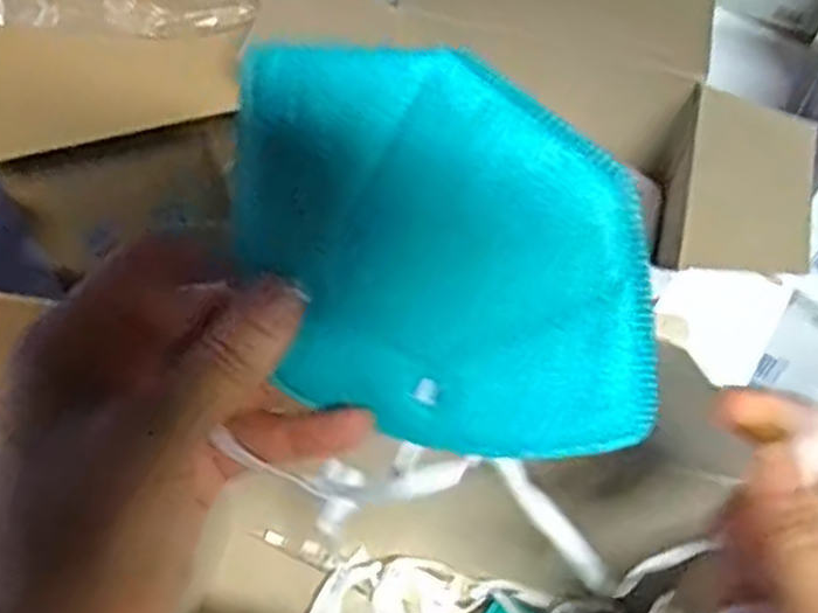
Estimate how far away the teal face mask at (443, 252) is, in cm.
24.6
